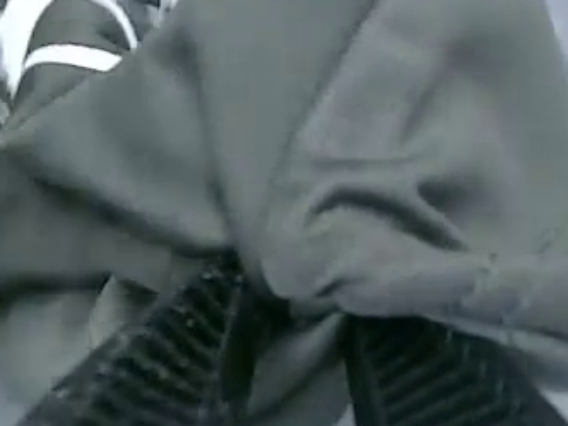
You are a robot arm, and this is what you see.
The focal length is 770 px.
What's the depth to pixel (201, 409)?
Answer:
9.5 cm
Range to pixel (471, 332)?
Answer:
10.8 cm
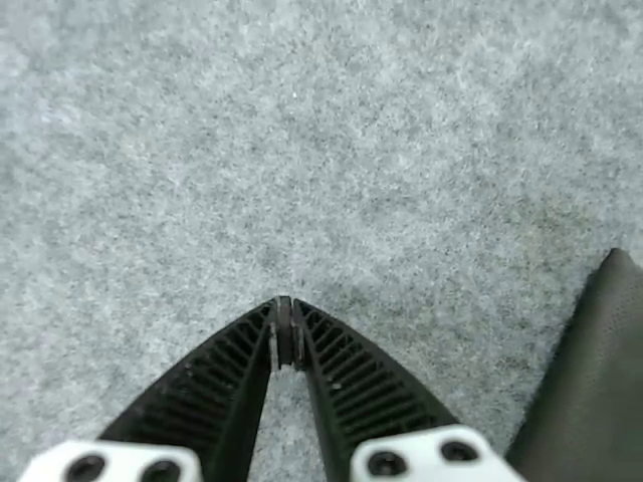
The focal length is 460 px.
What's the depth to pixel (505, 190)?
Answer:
15.1 cm
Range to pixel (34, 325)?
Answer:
14.0 cm
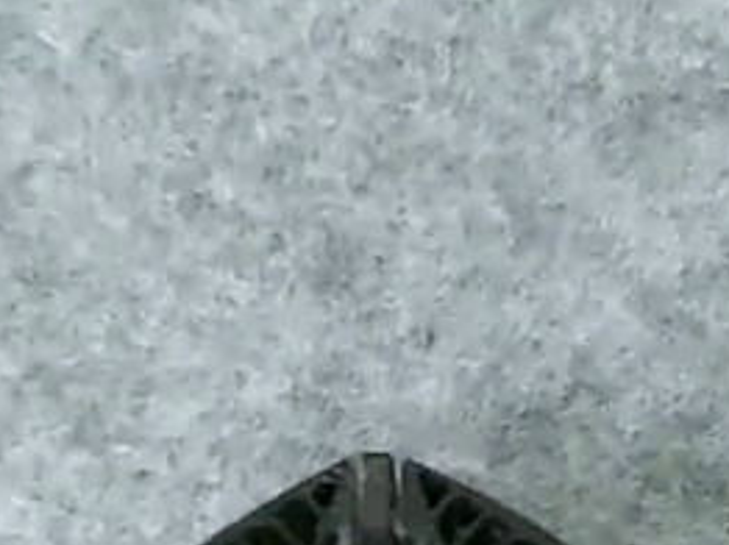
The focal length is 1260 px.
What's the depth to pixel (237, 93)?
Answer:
14.1 cm
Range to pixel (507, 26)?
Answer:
14.0 cm
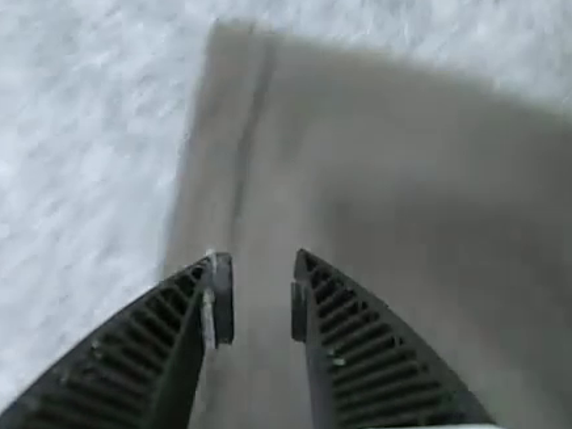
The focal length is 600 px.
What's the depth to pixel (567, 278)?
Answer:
19.3 cm
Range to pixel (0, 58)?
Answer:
16.9 cm
